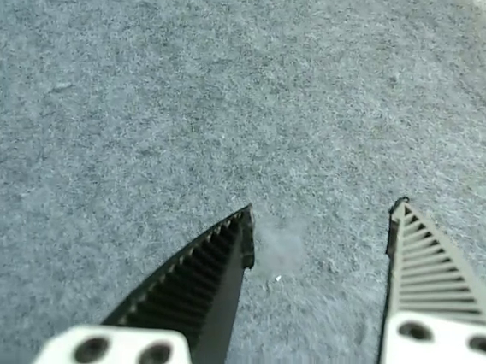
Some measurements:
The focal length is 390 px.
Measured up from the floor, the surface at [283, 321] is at 0.0 centimetres.
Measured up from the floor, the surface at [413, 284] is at 9.6 centimetres.
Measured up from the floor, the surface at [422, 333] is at 10.7 centimetres.
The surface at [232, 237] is 7.2 centimetres above the floor.
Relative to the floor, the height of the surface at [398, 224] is 7.9 centimetres.
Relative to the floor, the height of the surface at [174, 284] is 9.1 centimetres.
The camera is 18.9 centimetres above the floor.
